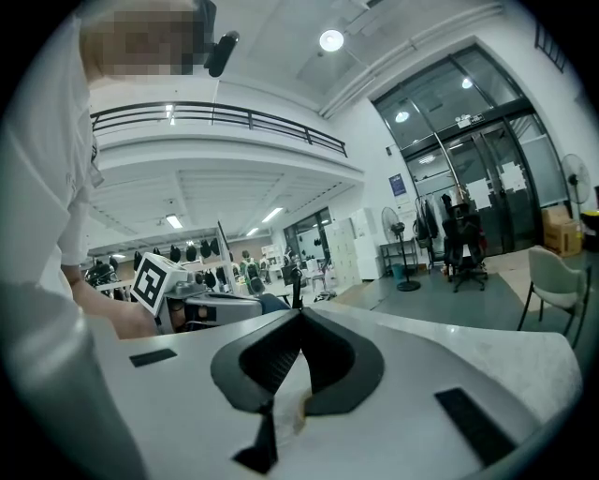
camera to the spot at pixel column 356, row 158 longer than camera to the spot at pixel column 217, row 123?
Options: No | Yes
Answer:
Yes
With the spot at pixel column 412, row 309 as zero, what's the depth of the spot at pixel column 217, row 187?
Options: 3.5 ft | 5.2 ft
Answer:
3.5 ft
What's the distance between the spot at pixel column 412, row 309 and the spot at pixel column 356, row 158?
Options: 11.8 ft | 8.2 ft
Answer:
11.8 ft
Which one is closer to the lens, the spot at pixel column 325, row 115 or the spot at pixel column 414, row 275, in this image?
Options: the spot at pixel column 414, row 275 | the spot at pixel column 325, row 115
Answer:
the spot at pixel column 414, row 275
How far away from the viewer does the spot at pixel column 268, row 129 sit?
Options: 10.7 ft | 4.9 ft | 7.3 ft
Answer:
7.3 ft
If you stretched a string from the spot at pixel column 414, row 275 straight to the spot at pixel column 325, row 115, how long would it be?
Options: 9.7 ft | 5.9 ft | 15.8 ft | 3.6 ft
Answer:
15.8 ft
